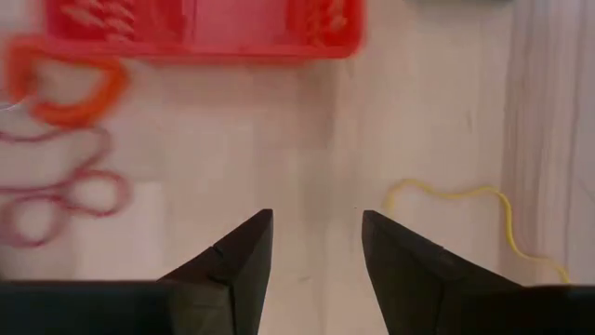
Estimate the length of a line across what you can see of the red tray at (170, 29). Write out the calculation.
True size ~ 10.9 cm
Edge pixels: (46, 30), (362, 30)
Size in the image = 362 - 46 = 316 px
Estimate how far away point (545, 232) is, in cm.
19.4
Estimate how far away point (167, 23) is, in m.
0.15
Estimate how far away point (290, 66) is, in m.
0.17
